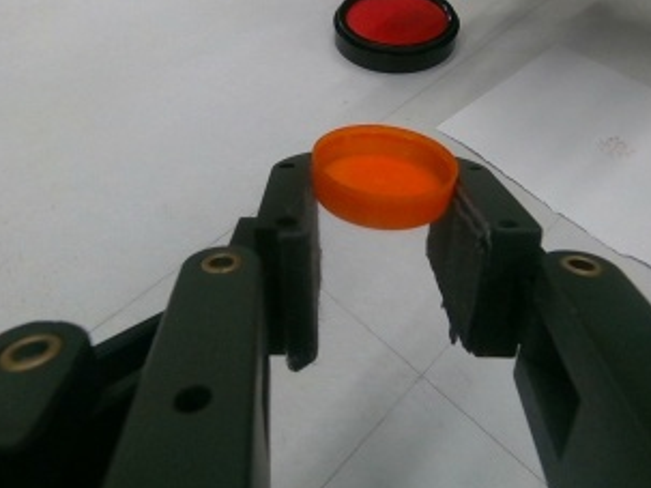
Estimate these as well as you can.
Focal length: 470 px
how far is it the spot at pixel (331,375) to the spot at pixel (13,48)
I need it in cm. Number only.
26.1
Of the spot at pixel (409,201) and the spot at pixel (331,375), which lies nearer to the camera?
spot at pixel (409,201)
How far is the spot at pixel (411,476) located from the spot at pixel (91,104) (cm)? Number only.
22.3
